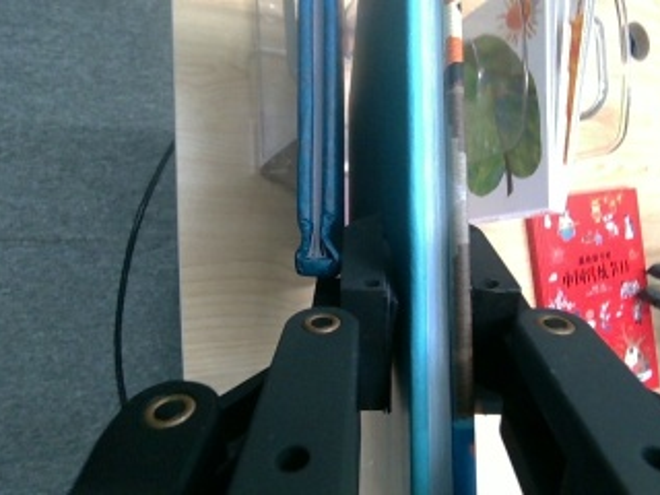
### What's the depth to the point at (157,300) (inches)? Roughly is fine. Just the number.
37

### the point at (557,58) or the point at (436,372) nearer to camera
point at (436,372)

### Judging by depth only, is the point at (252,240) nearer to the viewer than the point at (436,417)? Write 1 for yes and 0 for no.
0

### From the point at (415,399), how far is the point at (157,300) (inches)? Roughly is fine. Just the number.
37

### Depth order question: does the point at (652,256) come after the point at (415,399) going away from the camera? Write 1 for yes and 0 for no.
1

